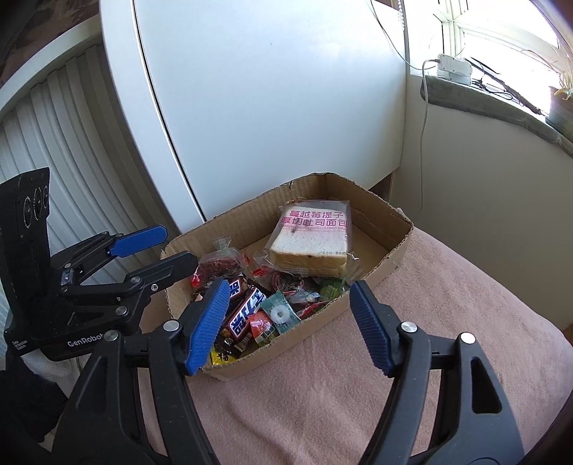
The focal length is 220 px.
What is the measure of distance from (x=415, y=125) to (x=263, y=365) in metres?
0.684

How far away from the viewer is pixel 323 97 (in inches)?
13.36

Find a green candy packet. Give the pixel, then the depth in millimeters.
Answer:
(281, 314), 196 millimeters

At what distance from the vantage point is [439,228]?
1.970ft

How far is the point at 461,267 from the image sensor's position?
22.4 cm

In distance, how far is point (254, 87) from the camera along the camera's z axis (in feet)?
0.844

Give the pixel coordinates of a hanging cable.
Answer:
(426, 112)

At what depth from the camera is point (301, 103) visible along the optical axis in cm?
31.8

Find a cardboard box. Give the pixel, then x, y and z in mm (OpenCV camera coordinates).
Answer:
[298,333], at (9, 91, 171)

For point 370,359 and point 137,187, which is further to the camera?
point 137,187

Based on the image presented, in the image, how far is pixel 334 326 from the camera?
21.1cm

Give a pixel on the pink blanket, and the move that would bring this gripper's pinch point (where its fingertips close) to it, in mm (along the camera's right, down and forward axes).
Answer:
[429,322], offset (155, 69, 59)

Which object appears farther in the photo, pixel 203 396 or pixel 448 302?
pixel 448 302

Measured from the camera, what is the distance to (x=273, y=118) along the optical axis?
0.304m

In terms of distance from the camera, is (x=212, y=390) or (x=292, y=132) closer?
(x=212, y=390)

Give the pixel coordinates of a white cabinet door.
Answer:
(268, 106)

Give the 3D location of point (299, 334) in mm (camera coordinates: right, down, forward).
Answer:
(11, 97, 178)

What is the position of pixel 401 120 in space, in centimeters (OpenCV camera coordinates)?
(33.7, -31.3, 53.6)

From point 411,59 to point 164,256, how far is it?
0.733 m

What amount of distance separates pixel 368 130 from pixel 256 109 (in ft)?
0.994

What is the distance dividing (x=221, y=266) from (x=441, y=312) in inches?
10.31

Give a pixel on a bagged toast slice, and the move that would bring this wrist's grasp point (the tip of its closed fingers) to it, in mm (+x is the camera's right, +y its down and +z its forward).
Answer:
[313,238], offset (26, -24, 97)

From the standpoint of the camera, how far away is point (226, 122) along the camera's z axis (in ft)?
0.860
